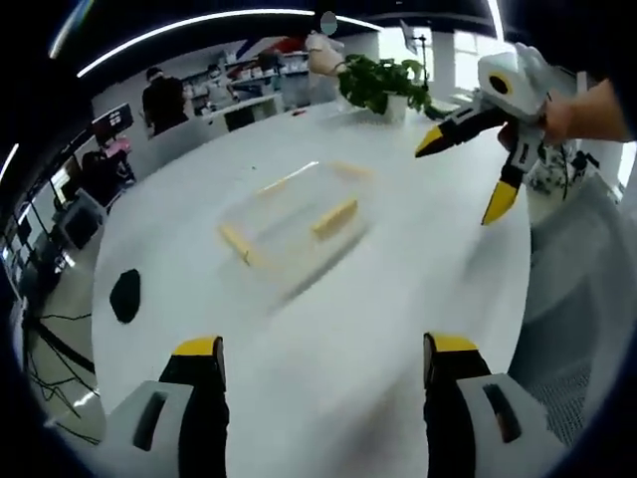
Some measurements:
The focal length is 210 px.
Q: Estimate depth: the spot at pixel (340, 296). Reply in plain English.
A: 218 mm or so.
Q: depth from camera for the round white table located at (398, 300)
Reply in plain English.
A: That's 206 mm.
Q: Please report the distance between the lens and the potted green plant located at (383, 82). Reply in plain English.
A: Somewhere near 575 mm.
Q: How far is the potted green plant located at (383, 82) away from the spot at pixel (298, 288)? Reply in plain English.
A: About 743 mm apart.
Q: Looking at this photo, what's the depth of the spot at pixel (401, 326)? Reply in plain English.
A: I'd say 185 mm.
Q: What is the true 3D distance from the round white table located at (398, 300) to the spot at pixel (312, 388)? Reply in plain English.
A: I'd say 124 mm.
